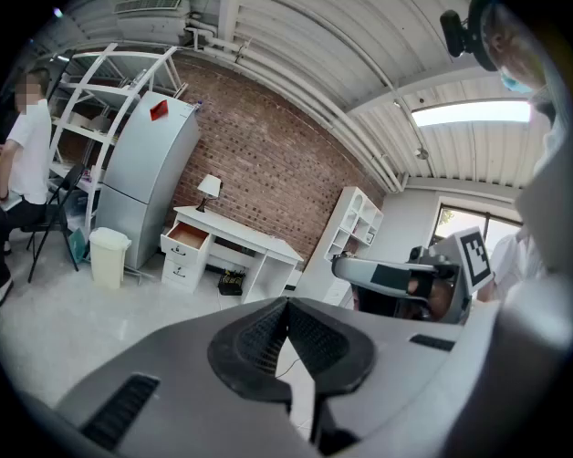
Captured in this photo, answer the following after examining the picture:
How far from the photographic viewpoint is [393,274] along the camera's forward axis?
0.112 meters

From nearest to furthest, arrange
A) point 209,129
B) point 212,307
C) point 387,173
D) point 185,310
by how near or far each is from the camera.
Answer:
1. point 185,310
2. point 212,307
3. point 209,129
4. point 387,173

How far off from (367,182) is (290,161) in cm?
171.1

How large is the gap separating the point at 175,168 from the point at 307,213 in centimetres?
178.5

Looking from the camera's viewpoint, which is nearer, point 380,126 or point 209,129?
point 209,129

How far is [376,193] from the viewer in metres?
2.662

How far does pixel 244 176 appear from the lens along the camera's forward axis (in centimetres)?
162.5

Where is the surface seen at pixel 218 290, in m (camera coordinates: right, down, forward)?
(-0.772, 0.704, 1.402)

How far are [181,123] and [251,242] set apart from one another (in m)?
1.143

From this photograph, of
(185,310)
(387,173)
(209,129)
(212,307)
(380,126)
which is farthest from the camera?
(387,173)

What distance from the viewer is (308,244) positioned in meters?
2.236

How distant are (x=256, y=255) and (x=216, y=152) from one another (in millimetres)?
1333

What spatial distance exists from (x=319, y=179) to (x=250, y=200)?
1.109 metres

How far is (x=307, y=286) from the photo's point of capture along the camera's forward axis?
208.1 cm

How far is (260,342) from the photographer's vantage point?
6.8 cm

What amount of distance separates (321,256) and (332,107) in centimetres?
212.1

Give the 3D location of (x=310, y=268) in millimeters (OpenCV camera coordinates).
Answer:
(393, 648, 2178)

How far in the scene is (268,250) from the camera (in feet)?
4.135

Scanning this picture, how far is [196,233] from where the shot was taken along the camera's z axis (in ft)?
3.751

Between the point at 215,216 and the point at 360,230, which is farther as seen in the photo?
the point at 360,230

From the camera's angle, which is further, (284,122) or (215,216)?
(284,122)

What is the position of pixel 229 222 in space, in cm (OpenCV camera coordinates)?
(-64.3, -7.7, 148.7)

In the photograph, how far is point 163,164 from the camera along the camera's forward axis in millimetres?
820
